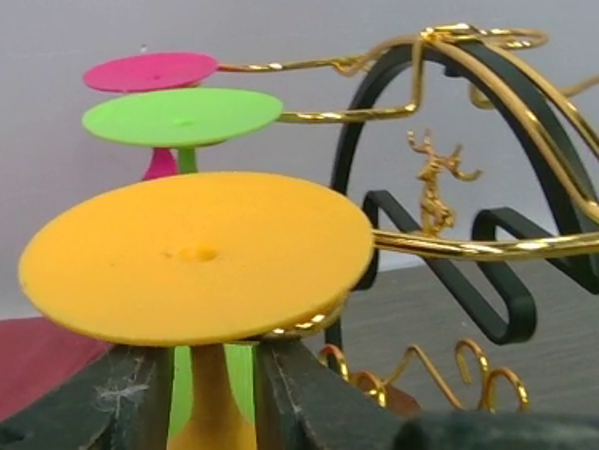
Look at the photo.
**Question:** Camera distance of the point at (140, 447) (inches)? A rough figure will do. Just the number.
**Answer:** 3

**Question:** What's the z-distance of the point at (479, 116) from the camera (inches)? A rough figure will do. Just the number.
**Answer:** 25

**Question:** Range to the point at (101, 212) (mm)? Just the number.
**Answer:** 139

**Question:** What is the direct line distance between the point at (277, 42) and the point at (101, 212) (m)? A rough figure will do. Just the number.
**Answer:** 0.43

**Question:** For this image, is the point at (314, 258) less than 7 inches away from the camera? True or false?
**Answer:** True.

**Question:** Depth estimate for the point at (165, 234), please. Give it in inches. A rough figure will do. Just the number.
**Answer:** 5

